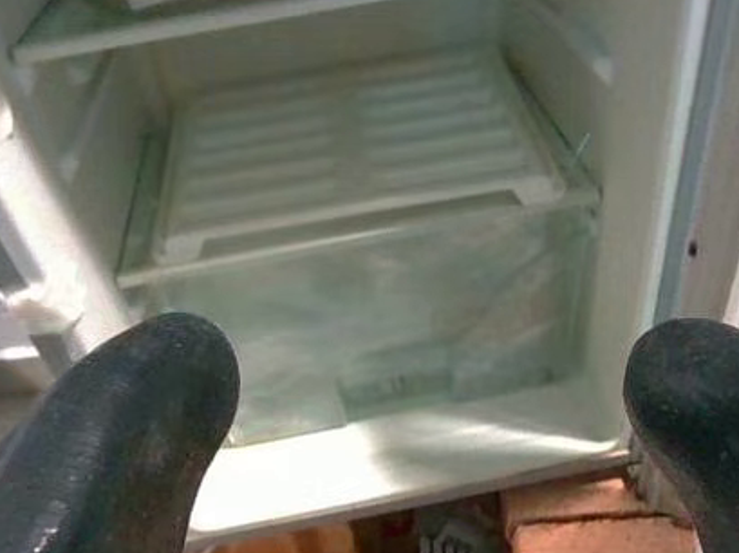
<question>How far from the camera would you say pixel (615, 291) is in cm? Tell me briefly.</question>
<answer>It's roughly 59.1 cm from the lens.</answer>
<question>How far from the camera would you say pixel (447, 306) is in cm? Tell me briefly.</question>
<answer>It's roughly 64.0 cm from the lens.</answer>
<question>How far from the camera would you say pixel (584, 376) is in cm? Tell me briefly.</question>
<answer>It's roughly 70.1 cm from the lens.</answer>
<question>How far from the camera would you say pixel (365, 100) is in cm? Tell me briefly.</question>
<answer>It's roughly 68.5 cm from the lens.</answer>
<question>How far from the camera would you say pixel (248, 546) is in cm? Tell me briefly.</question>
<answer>It's roughly 70.8 cm from the lens.</answer>
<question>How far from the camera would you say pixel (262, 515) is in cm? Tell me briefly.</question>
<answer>It's roughly 66.0 cm from the lens.</answer>
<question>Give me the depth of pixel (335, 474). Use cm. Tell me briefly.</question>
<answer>It's 67.9 cm away.</answer>
